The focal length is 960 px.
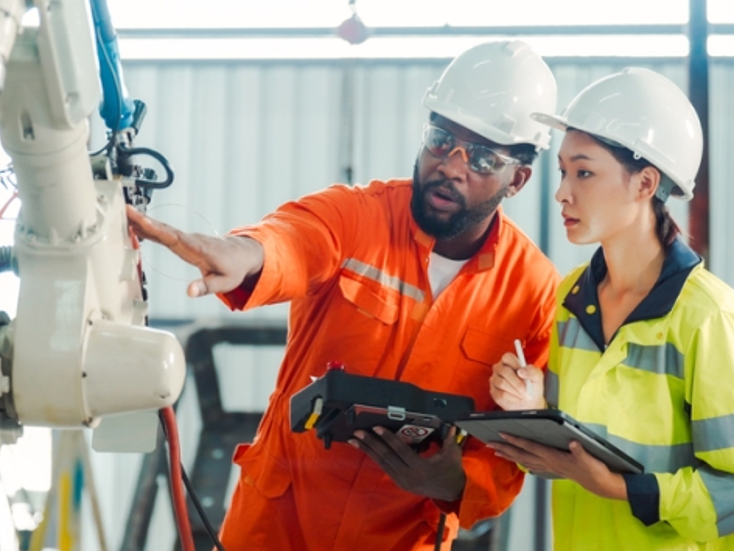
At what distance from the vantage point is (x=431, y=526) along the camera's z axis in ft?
7.50

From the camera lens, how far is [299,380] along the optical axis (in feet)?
7.49

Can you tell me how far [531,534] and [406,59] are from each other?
2.38m

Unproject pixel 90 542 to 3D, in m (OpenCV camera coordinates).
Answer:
(-1.25, 1.21, 4.29)

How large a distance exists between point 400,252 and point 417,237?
2.2 inches

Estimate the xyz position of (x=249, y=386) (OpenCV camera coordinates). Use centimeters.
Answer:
(-58, 55, 471)

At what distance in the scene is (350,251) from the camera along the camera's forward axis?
2.28 m

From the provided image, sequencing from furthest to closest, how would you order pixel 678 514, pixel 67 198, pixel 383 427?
pixel 383 427
pixel 678 514
pixel 67 198

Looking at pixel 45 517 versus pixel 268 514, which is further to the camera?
pixel 45 517

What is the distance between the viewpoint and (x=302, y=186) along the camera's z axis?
4842 mm

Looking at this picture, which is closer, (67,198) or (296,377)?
(67,198)

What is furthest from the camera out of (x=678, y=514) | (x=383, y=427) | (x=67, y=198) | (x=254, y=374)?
(x=254, y=374)

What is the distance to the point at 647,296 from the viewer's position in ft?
6.02

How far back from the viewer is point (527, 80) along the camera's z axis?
2.42 m

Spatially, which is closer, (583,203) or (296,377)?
(583,203)

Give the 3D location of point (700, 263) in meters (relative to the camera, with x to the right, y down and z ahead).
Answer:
(0.65, -0.02, 1.89)

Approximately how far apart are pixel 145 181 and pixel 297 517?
107cm

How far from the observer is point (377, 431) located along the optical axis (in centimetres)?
201

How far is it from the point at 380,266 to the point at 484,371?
34cm

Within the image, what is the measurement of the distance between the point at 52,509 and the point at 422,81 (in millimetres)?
2653

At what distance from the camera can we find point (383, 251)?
2.30m

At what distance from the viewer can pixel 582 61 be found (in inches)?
187

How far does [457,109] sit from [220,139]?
268 centimetres
